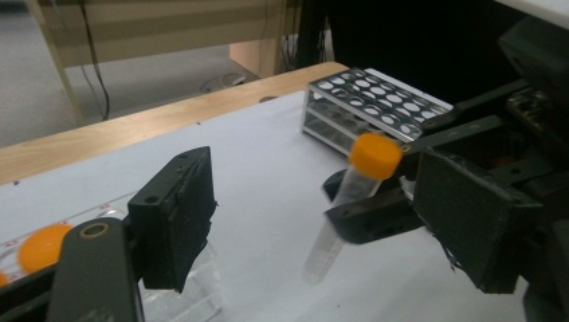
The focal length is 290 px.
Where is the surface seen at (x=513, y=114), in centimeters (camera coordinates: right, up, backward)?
(10.4, 2.1, -13.1)

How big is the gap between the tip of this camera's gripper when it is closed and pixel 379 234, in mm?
53

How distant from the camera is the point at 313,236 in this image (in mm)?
274

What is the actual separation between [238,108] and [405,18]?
958 mm

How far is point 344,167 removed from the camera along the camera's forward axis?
0.357 metres

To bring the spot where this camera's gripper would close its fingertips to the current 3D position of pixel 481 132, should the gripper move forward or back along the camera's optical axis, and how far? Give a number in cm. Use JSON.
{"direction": "forward", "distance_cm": 2.4}

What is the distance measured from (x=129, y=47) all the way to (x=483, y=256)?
1566 millimetres

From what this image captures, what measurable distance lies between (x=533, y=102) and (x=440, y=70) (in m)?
1.111

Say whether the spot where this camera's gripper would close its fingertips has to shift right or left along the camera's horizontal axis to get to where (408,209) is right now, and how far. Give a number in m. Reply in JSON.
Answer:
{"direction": "right", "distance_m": 0.045}

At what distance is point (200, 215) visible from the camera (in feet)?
0.287

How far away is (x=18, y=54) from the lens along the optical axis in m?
2.076

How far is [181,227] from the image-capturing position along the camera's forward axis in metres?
0.075

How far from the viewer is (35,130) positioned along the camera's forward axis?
1433 mm

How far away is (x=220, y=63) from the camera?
225.6cm

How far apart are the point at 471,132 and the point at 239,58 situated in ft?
7.360

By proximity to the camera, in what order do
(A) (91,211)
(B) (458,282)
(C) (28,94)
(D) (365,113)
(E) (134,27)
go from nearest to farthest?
(A) (91,211) < (B) (458,282) < (D) (365,113) < (E) (134,27) < (C) (28,94)

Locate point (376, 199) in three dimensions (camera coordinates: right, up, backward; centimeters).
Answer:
(4.2, -1.7, -13.3)

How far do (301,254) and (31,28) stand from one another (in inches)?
130.66

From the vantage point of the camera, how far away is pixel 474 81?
99.6cm

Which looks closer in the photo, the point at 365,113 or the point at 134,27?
the point at 365,113

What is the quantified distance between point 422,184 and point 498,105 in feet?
0.290

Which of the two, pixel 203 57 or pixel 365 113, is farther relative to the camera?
pixel 203 57

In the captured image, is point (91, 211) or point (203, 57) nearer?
point (91, 211)

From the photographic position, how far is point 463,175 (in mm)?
75

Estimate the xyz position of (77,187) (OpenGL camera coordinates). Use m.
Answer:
(-0.209, -0.026, -0.291)

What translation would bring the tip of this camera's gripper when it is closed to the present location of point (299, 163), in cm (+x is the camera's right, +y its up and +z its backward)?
(0.9, 0.0, -24.4)

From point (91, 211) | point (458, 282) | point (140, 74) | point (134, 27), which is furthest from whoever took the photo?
point (140, 74)
